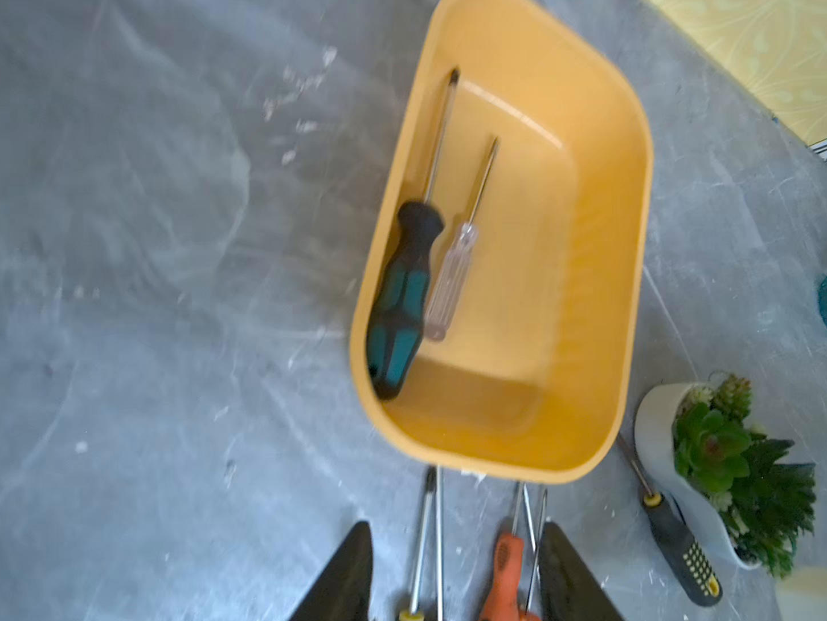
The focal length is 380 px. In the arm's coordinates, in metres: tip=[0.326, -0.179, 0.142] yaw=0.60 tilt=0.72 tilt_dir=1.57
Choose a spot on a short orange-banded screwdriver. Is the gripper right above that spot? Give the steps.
Short orange-banded screwdriver: pixel (498, 620)
Going straight down, the gripper lands at: (343, 446)
Offset right in the image ≈ 0.092 m
Offset up in the image ≈ -0.102 m
Image right, in the arm's axes = (cos(yaw), sin(yaw)) = (cos(0.60), sin(0.60)) = (0.825, 0.565)
Image up, in the arm's axes = (-sin(yaw), cos(yaw)) = (-0.565, 0.825)
Move = offset right × image right + offset up × image up = 0.092 × (0.825, 0.565) + (-0.102) × (-0.565, 0.825) = (0.134, -0.032) m
Goal = tip + move = (0.326, -0.179) + (0.134, -0.032) = (0.460, -0.211) m
Length of the move = √(0.134² + (-0.032)²) = 0.138 m
Lined up (within 0.02 m)? 0.138 ≥ 0.02, so no
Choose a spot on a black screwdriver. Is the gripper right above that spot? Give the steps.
Black screwdriver: pixel (396, 326)
Going straight down, the gripper lands at: (343, 446)
Offset right in the image ≈ 0.020 m
Offset up in the image ≈ 0.063 m
Image right, in the arm's axes = (cos(yaw), sin(yaw)) = (cos(0.60), sin(0.60)) = (0.825, 0.565)
Image up, in the arm's axes = (-sin(yaw), cos(yaw)) = (-0.565, 0.825)
Move = offset right × image right + offset up × image up = 0.020 × (0.825, 0.565) + 0.063 × (-0.565, 0.825) = (-0.019, 0.063) m
Goal = tip + move = (0.326, -0.179) + (-0.019, 0.063) = (0.307, -0.116) m
Length of the move = √((-0.019)² + 0.063²) = 0.066 m
Lined up (within 0.02 m)? 0.066 ≥ 0.02, so no
